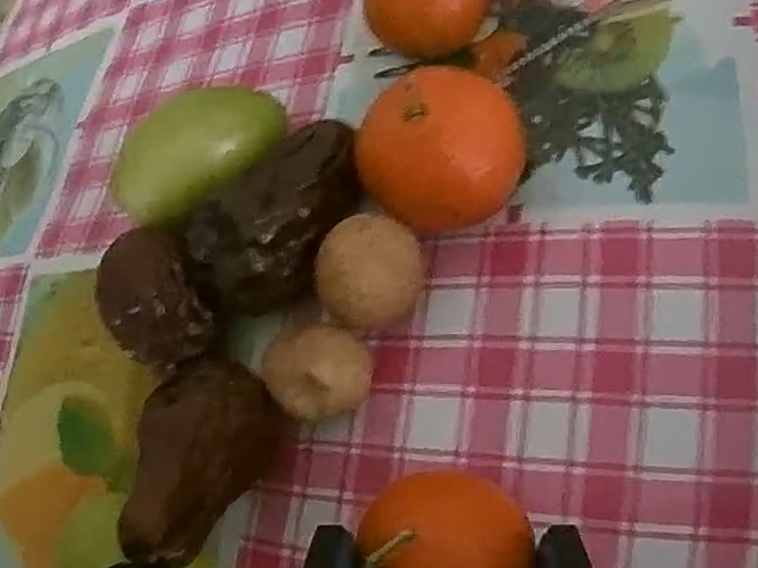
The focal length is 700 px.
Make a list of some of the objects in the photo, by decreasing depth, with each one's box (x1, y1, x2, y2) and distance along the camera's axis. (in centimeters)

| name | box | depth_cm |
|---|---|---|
| green oval fruit | [110, 86, 289, 225] | 17.0 |
| dark brown dried date | [94, 227, 217, 370] | 16.4 |
| dark brown dried date | [182, 120, 361, 315] | 15.3 |

